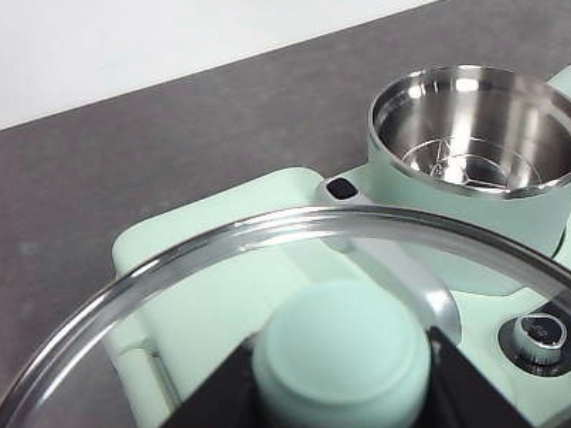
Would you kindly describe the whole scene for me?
A mint-green kitchen appliance sits on a dark grey surface, with a flat section on one side and a round pot with a shiny metal interior on the other. A clear glass lid with a metal rim and a rounded knob is in the foreground, and a control dial is visible on the right. The area behind the surface is plain white.

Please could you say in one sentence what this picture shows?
The picture shows a glass lid held in front of a pale green cooking appliance that has an open metal-lined pot.

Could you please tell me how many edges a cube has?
A cube has twelve edges.

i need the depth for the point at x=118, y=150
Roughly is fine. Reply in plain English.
689 mm, roughly.

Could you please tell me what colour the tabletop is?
Dark grey

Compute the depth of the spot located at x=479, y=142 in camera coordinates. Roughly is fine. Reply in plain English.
Estimated at 506 mm.

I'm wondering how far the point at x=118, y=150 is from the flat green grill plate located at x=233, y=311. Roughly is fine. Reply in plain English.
It comes to 450 mm.

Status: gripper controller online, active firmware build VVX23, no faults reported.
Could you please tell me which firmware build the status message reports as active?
The active firmware build is VVX23.

